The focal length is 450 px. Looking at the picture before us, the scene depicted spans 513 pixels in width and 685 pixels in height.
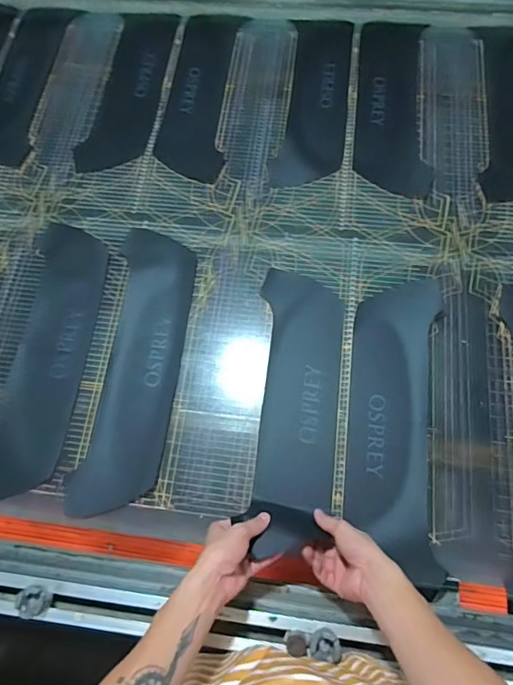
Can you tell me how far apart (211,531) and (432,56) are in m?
1.039

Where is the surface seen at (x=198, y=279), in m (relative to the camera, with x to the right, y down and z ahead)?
(-0.105, -0.113, 0.819)

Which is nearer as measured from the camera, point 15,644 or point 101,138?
point 101,138

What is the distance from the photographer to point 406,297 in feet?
2.596

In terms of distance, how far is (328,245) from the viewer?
32.94 inches

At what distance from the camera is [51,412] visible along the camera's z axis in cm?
74.6

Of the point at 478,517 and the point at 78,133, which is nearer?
the point at 478,517

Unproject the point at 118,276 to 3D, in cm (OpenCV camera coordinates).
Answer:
(-25.2, -11.9, 82.6)

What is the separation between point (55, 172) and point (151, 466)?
62.0 centimetres

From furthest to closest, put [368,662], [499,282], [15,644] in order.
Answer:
[15,644] → [499,282] → [368,662]

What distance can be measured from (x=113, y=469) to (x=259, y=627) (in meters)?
0.307

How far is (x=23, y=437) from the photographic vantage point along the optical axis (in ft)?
2.419

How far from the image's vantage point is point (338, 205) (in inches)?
33.98

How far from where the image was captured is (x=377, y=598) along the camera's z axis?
0.524 m

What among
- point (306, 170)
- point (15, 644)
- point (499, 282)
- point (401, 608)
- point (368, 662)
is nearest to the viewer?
point (401, 608)

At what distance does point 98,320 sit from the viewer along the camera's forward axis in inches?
31.35

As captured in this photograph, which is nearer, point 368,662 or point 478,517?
point 368,662

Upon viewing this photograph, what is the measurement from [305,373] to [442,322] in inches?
9.89

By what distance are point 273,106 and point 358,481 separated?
2.493 feet

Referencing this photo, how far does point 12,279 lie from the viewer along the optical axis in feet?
2.733

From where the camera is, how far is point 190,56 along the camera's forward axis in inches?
39.69

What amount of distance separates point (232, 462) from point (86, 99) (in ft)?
2.693

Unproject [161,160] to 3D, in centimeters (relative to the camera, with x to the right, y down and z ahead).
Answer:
(-19.1, -36.8, 91.5)
